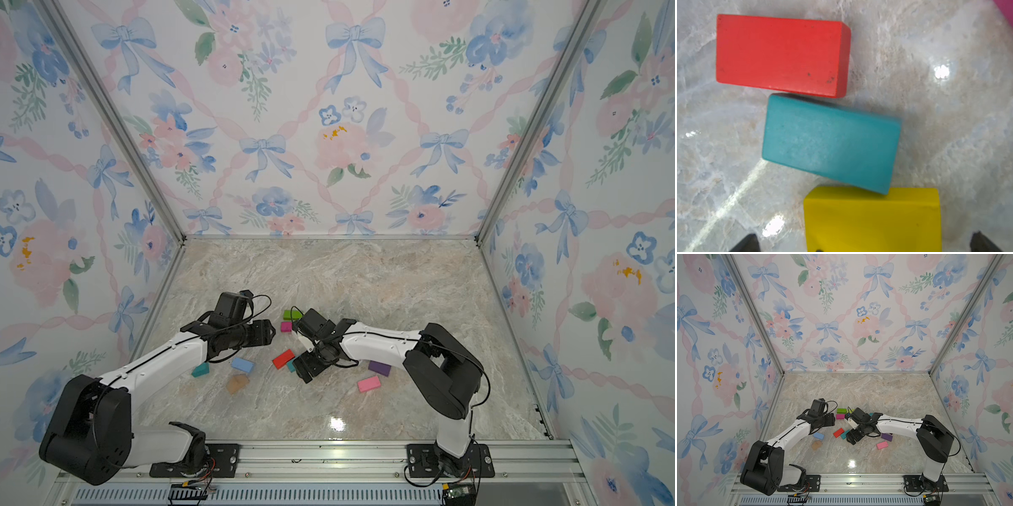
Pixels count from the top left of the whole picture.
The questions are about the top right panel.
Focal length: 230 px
the teal block at pixel column 831, row 143 lateral side = left
depth at the teal block at pixel column 831, row 143 (cm) = 10.2
the teal block at pixel column 831, row 143 offset above or below gripper aim (wrist camera) (cm; count down as positive) = -3.2
the yellow block at pixel column 873, row 231 fingertip range (cm) = 0.7
